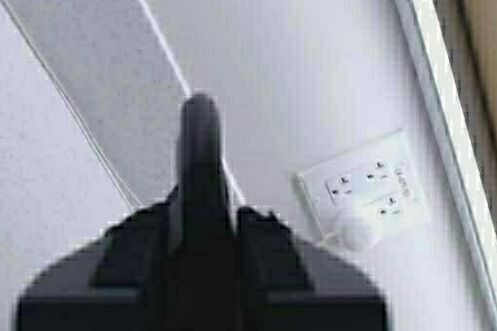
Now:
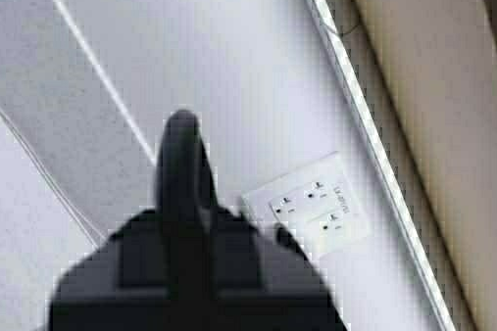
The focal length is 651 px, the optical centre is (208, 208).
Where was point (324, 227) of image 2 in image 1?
[382, 212]
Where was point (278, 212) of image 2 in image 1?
[335, 193]
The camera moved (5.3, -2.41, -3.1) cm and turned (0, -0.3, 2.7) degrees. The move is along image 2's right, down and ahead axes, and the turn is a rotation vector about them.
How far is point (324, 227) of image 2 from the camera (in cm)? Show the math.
In image 1: (382, 212)
Lens distortion: small
With the camera's turn undone = (382, 212) rotated by (0, 0.3, -2.7) degrees = (386, 204)
Shift in x = 386 - 324 = 62 px
Pixels from centre = 386 - 208 = 178 px
Depth = (focal length · move right - pixels from centre · move ahead) / shift = (651 · 5.3 - 178 · (-3.1)) / 62 = (3450.3 - (-551.8)) / 62 = 4002.1 / 62 = 64.5 cm
